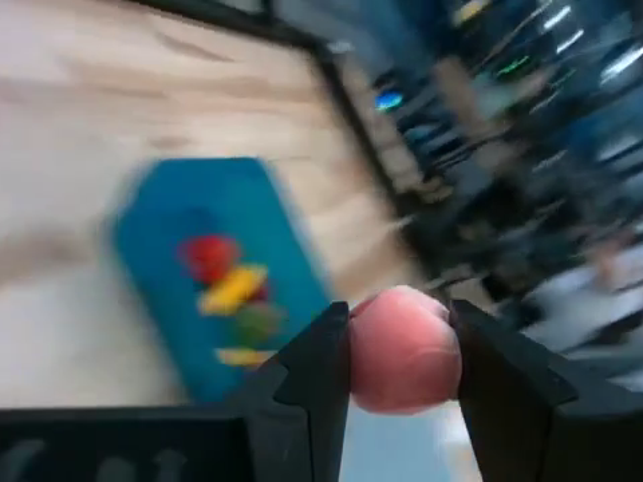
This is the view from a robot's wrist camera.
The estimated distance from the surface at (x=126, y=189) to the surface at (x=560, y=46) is 3.78 m.
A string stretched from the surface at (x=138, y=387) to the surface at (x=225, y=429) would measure 0.27 m.
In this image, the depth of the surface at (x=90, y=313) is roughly 0.27 m.
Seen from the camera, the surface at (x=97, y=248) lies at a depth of 0.29 m.
